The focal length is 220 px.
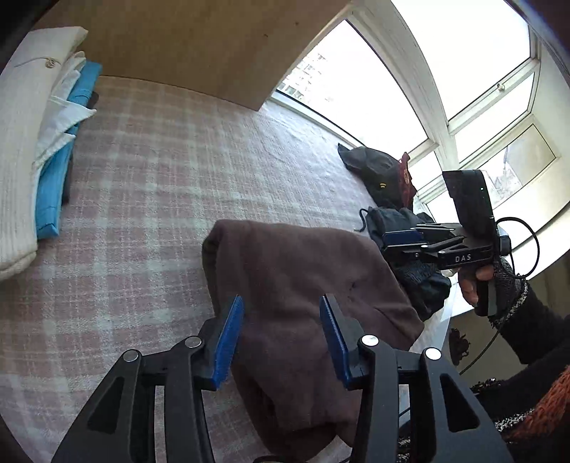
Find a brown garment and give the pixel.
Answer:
[306, 285]

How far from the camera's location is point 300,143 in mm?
442

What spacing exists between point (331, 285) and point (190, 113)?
305 mm

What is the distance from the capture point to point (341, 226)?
370mm

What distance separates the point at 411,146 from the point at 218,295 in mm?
1219

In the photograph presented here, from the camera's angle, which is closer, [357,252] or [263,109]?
[357,252]

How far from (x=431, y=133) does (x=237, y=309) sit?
1148 millimetres

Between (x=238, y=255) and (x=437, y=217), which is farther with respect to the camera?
(x=437, y=217)

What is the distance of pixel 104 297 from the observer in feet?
0.377

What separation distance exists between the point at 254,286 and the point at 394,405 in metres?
0.139

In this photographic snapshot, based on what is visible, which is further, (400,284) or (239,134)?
(400,284)

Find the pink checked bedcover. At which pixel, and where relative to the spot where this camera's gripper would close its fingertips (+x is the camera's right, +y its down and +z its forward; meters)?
(160, 185), offset (-0.119, -0.089, 0.056)

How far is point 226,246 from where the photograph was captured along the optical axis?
0.173 m

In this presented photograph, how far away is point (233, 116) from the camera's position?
1.094ft

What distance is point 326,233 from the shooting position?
246mm

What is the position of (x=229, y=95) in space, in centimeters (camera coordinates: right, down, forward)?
(-10.2, -28.0, 34.7)

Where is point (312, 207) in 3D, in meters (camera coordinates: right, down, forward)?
(0.047, -0.053, 0.337)

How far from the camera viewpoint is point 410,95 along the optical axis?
1.824 feet

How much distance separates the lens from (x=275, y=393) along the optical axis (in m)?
0.134
